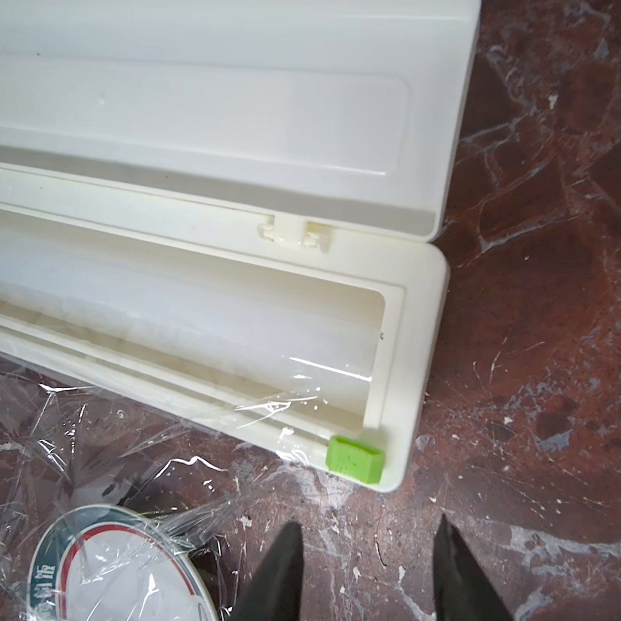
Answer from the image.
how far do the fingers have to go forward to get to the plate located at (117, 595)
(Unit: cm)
Estimated 10.4 cm.
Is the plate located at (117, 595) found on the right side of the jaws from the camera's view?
no
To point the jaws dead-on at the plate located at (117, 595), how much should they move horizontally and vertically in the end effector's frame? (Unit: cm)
It's 19.0 cm to the left and 21.1 cm down in the gripper's frame.
